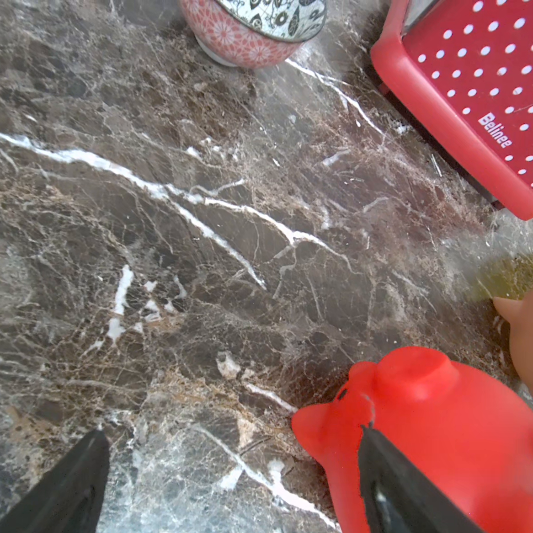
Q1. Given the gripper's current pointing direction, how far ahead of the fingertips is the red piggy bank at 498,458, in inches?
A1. 0.5 inches

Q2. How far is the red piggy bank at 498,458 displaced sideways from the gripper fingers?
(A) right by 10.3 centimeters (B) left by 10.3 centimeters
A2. A

